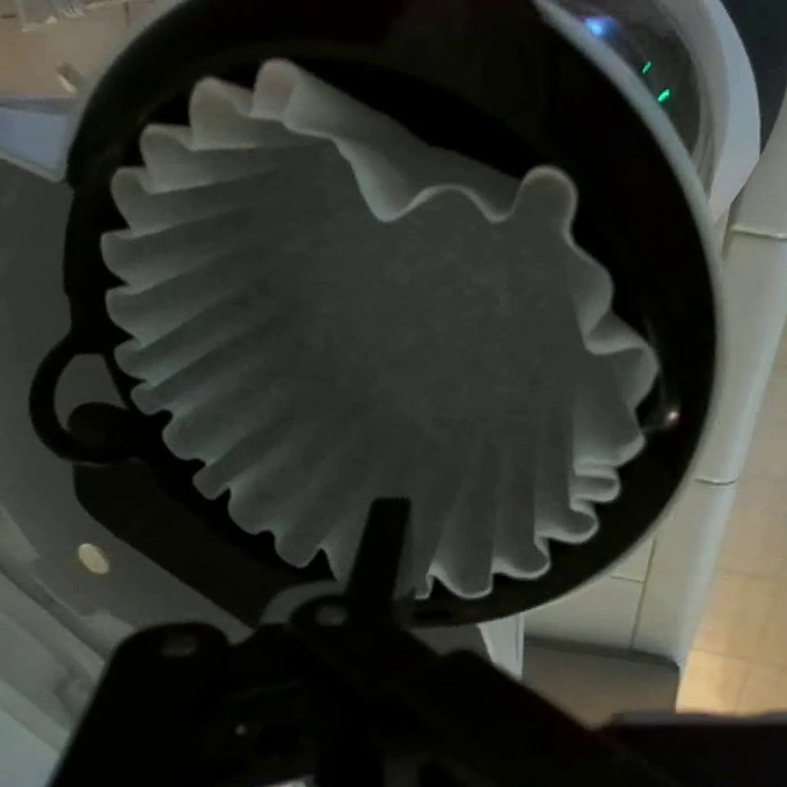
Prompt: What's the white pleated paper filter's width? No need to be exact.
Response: 5 in

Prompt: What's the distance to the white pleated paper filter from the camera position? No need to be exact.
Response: 10 in

